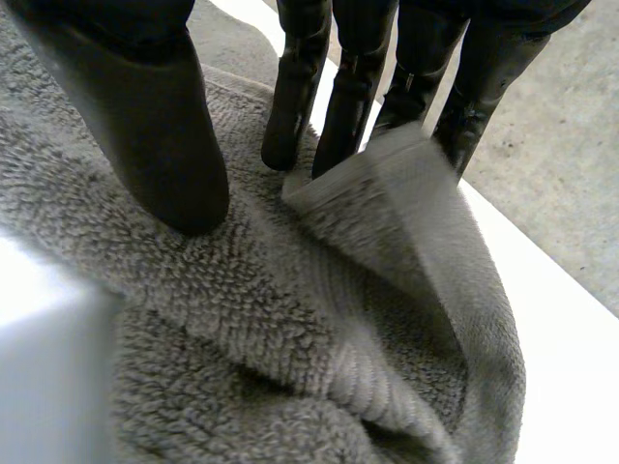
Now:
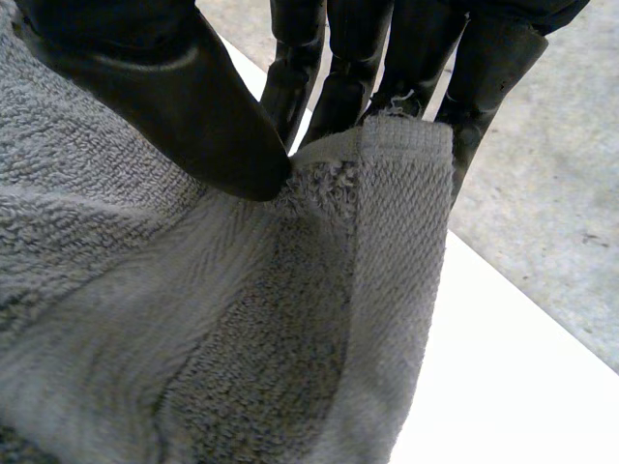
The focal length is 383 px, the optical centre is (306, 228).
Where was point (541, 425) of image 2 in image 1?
[600, 410]
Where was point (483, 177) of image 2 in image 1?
[546, 168]
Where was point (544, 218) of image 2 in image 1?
[607, 211]
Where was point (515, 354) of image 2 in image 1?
[573, 342]
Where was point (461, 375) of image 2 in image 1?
[525, 360]
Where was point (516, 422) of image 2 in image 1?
[577, 406]
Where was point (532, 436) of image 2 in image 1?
[592, 420]
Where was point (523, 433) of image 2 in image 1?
[584, 416]
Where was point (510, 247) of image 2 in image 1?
[568, 238]
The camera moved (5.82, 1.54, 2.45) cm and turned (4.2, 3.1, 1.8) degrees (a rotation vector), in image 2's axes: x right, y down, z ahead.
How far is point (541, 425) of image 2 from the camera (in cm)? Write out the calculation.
In image 1: (600, 410)
Lens distortion: small
Corrected for the turn = (600, 410) rotated by (-4.2, -3.1, -1.8) degrees = (584, 428)
Disparity in x = 584 − 541 = 43 px
Pixels from centre = 584 − 306 = 278 px
Depth = (focal length × move right − pixels from centre × move ahead) / disparity = (383 × 5.82 − 278 × 2.45) / 43 = (2229.06 − 681.1) / 43 = 1547.96 / 43 = 36.0 cm
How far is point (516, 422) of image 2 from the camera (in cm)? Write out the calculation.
In image 1: (577, 406)
Lens distortion: small
Corrected for the turn = (577, 406) rotated by (-4.2, -3.1, -1.8) degrees = (562, 426)
Disparity in x = 562 − 516 = 46 px
Pixels from centre = 562 − 306 = 256 px
Depth = (focal length × move right − pixels from centre × move ahead) / disparity = (383 × 5.82 − 256 × 2.45) / 46 = (2229.06 − 627.2) / 46 = 1601.86 / 46 = 34.8 cm
